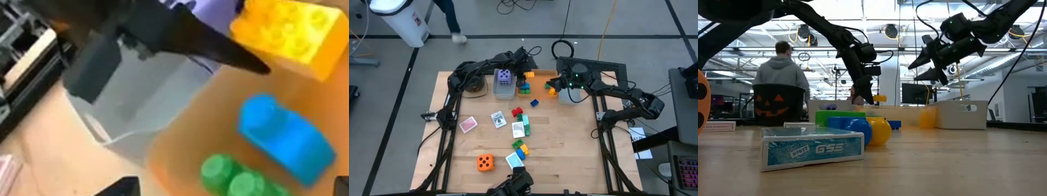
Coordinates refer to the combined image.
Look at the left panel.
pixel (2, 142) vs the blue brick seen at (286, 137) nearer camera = the blue brick seen at (286, 137)
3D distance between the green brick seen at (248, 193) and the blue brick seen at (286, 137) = 4 centimeters
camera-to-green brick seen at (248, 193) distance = 27 centimeters
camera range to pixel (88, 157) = 47 centimeters
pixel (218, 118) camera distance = 32 centimeters
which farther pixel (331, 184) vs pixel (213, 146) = pixel (213, 146)
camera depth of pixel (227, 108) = 33 centimeters
